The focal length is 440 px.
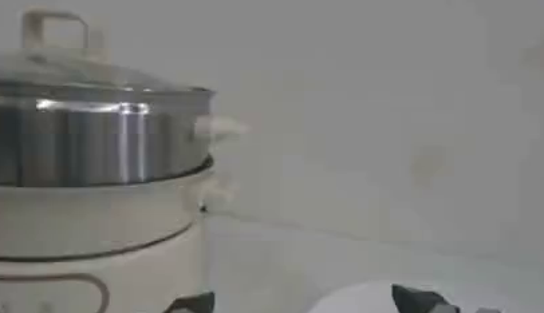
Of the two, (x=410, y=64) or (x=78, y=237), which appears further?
(x=410, y=64)

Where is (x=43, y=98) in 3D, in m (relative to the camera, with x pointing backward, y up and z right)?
(-0.318, 0.041, -0.162)

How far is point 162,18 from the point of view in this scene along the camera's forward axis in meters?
0.739

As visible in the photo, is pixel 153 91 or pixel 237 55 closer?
pixel 153 91

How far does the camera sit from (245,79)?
0.720m

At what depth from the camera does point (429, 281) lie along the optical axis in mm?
568

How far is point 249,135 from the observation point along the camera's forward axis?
0.730m

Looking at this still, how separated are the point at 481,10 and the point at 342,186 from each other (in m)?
0.326

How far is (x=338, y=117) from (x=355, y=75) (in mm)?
68

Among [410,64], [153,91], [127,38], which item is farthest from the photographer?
[127,38]

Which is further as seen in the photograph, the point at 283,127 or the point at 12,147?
the point at 283,127

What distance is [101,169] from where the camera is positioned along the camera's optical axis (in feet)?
1.110

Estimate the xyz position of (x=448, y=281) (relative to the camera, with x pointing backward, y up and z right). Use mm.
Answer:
(-573, -170, 240)

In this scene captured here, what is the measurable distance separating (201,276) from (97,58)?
1.584 ft

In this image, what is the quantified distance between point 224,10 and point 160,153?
1.345 ft

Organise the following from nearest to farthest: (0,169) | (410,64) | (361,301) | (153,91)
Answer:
(0,169)
(153,91)
(361,301)
(410,64)

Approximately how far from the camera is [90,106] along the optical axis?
330mm

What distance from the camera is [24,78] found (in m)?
0.317

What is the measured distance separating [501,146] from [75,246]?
593 millimetres

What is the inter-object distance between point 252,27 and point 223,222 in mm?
317

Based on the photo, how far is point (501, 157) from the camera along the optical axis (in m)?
0.649

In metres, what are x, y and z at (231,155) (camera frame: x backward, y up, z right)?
(-0.742, 0.000, -0.068)

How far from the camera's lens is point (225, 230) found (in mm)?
689
